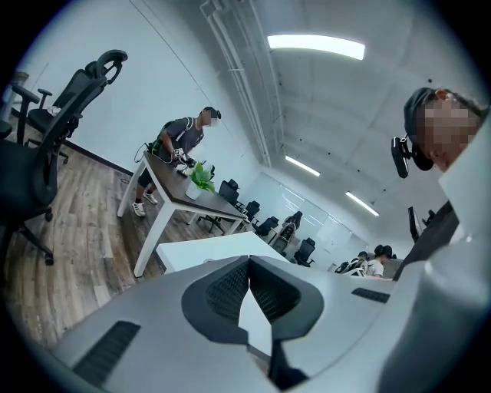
I want to know how far the plant at x=202, y=176 is from the camera. (in cm) Digits only.
70.8
Estimate the physical length of the plant at x=202, y=176 from the picture. (in cm) Digits only.
18.4
